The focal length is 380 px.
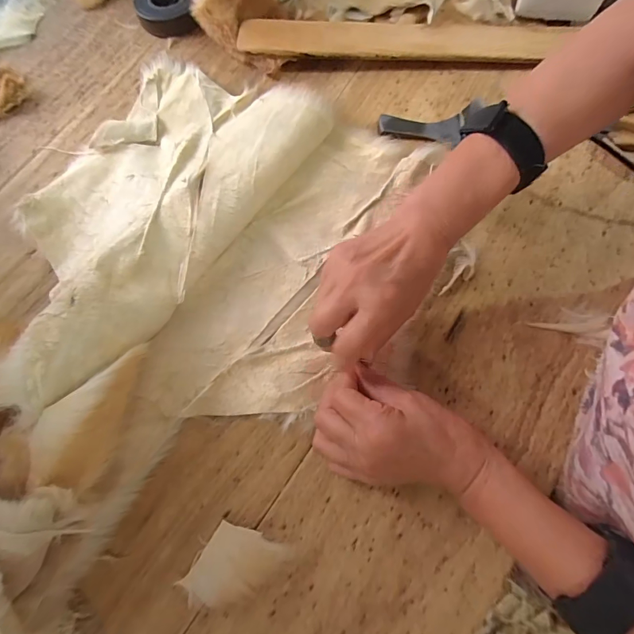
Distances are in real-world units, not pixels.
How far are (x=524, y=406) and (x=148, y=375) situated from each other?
1.071 feet

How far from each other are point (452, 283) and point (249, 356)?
20.1 cm

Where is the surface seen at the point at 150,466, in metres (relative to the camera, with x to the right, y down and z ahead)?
(-0.139, 0.124, 0.320)

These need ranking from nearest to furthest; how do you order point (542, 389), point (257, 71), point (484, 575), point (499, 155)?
point (499, 155), point (484, 575), point (542, 389), point (257, 71)

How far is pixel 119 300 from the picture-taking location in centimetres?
31.0

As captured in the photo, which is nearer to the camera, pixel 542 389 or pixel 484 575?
pixel 484 575

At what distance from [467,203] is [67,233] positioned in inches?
14.85

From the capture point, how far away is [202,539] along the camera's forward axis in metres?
0.308

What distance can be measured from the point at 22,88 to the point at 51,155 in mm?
106

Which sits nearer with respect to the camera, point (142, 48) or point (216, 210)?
point (216, 210)

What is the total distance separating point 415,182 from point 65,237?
0.362 metres

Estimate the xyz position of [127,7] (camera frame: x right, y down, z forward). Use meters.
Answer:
(-0.254, -0.415, 0.479)

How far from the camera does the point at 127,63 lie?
45.3 cm

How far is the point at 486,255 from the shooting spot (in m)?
0.378

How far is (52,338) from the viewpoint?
0.283 metres

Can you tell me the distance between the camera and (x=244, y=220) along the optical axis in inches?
14.21

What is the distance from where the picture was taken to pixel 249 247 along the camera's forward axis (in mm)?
378

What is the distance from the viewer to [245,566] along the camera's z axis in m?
0.294

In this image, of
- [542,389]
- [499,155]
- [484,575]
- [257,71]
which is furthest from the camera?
[257,71]

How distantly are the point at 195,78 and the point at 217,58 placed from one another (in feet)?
0.192

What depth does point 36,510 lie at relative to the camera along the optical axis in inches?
10.09

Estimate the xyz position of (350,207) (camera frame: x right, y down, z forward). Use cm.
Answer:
(3.4, -11.3, 38.6)

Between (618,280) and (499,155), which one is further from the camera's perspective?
(618,280)
